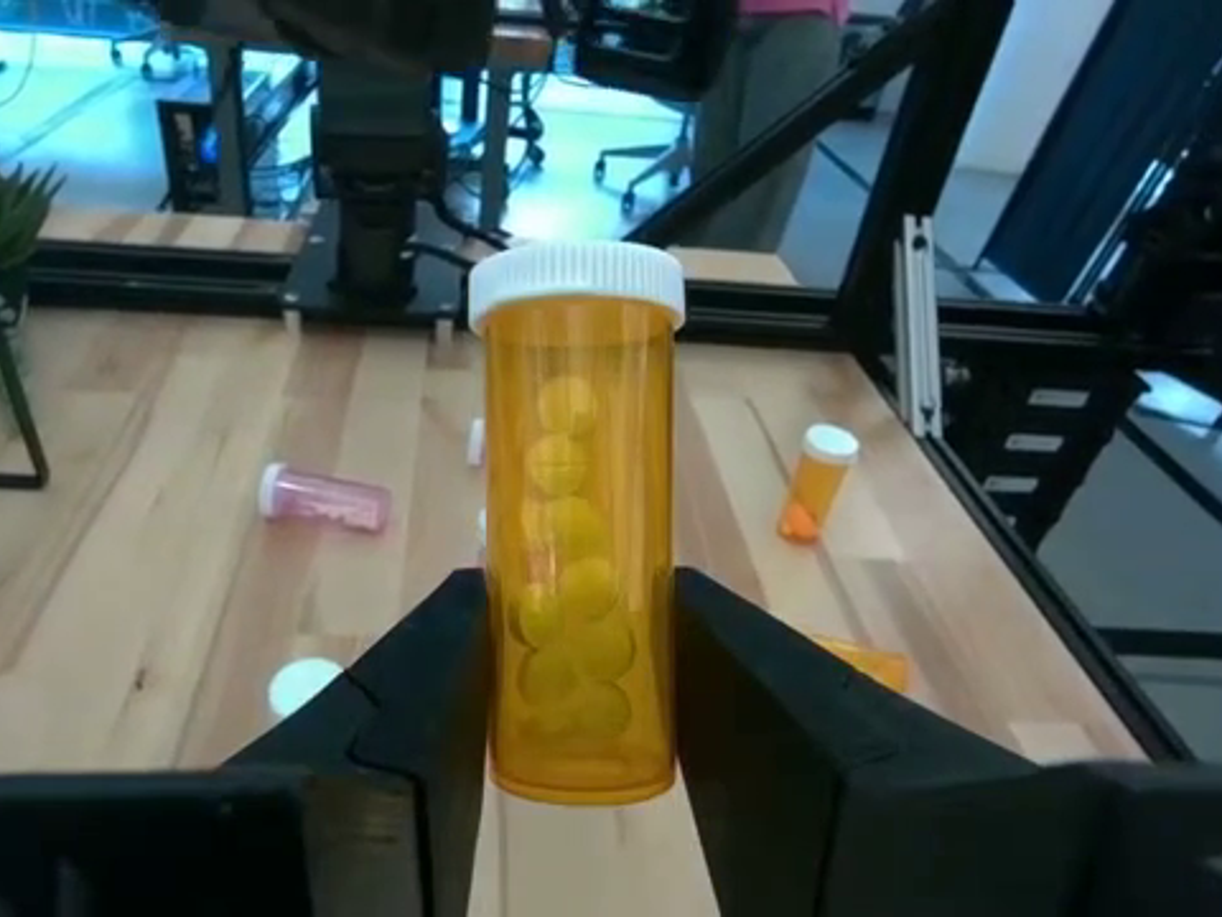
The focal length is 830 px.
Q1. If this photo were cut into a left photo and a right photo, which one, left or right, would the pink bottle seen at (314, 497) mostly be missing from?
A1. right

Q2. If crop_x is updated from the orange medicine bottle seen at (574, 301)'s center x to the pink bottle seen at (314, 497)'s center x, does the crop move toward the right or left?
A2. left

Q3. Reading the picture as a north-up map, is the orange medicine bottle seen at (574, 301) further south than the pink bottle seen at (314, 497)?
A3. no

